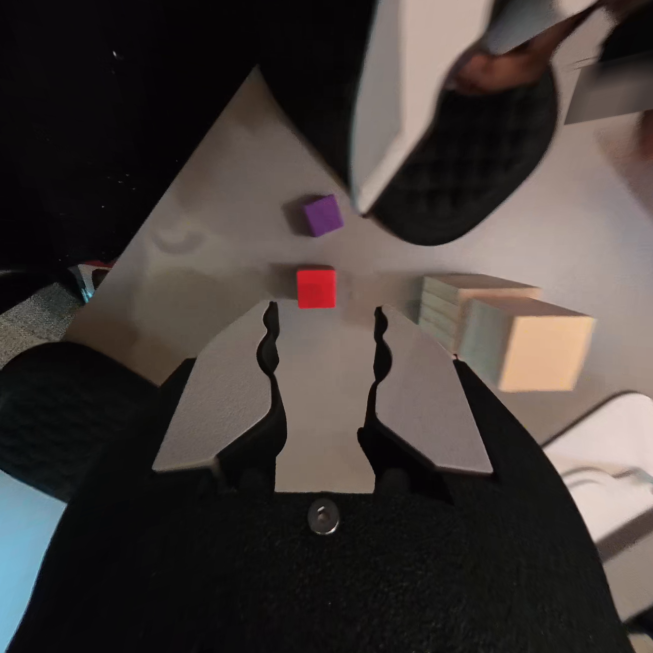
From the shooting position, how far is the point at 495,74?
0.405ft

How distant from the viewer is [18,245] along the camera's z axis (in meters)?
0.210

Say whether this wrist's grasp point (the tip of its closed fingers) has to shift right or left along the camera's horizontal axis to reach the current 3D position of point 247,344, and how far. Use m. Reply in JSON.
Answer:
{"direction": "left", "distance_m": 0.028}

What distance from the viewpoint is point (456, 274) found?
0.683 ft

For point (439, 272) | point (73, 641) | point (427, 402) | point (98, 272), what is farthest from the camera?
point (98, 272)

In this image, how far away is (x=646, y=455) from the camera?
278mm

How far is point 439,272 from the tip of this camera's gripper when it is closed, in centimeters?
11.0

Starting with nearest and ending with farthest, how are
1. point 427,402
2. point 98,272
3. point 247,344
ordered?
point 427,402
point 247,344
point 98,272

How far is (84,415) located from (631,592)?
67.2 centimetres

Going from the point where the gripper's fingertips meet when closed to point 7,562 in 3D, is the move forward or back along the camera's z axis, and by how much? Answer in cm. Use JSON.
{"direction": "forward", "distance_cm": 12.2}

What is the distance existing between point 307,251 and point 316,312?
0.045 metres

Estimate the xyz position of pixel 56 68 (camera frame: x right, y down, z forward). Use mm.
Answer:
(-141, -135, 143)

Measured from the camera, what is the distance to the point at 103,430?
8.07 inches

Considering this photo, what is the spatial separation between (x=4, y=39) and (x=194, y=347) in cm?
17.9

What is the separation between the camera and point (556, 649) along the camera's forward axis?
3.6 cm

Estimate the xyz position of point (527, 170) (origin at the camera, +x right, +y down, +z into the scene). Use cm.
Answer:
(12.7, -9.8, 17.2)

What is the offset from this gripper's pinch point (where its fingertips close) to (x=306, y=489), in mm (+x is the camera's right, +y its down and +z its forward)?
(-19, 168, 122)

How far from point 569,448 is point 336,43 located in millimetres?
375

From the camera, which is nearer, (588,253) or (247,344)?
(247,344)

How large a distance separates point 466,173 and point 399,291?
84mm

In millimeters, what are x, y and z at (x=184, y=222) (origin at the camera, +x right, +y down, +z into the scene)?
(-95, -69, 183)

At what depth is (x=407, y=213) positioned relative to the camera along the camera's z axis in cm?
17.4

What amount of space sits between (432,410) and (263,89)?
0.197 metres

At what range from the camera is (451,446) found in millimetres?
65

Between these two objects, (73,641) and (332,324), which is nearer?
(73,641)

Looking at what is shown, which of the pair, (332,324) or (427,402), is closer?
(427,402)

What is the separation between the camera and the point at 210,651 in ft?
0.119
